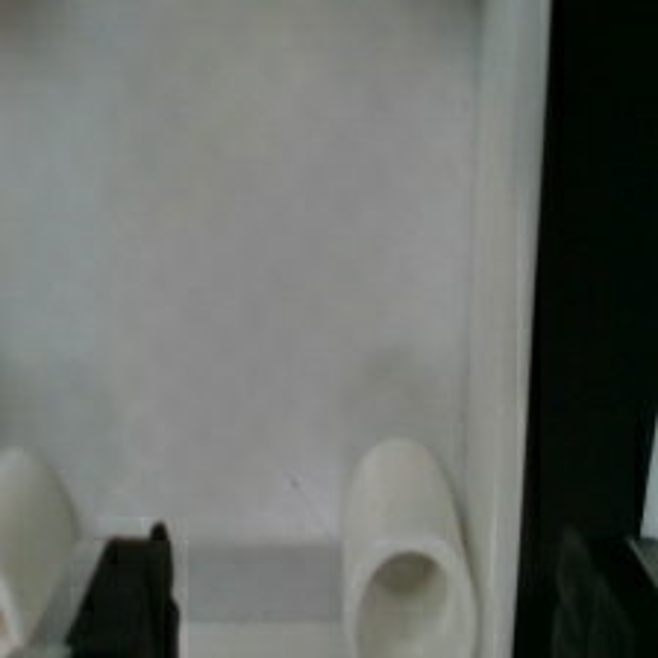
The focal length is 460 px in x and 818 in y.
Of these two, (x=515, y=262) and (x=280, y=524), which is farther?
(x=280, y=524)

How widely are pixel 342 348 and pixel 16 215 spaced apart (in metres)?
0.09

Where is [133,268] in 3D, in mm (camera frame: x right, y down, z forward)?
(-54, -8, 125)

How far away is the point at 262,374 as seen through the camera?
131 millimetres

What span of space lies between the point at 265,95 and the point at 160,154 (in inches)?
1.14

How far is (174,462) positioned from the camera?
13.6cm

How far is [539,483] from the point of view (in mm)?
137

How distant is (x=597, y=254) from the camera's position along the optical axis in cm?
12.4

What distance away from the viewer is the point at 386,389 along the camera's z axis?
5.19 inches

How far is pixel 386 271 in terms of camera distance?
125 mm

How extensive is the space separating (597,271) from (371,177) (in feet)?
0.21

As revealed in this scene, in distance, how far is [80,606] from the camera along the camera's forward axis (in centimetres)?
7.0

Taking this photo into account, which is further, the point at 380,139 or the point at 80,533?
the point at 80,533

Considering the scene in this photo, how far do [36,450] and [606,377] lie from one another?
164 mm

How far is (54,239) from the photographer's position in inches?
4.90

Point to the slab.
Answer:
[265,265]

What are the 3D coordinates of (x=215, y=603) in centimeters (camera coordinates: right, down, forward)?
(-3.7, 4.9, 14.5)
